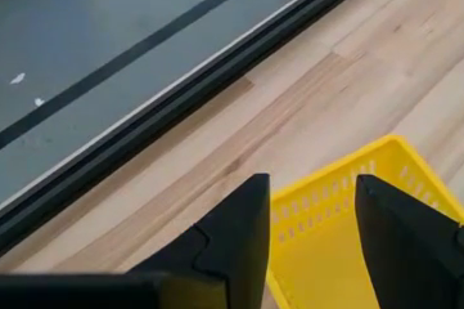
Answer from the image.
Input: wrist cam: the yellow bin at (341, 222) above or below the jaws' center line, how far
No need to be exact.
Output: Moving 4 inches down aligns it.
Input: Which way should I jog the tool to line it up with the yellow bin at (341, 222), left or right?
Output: Going by the photo, right.
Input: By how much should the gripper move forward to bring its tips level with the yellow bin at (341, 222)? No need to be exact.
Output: Roughly 6 inches ahead of the tips.
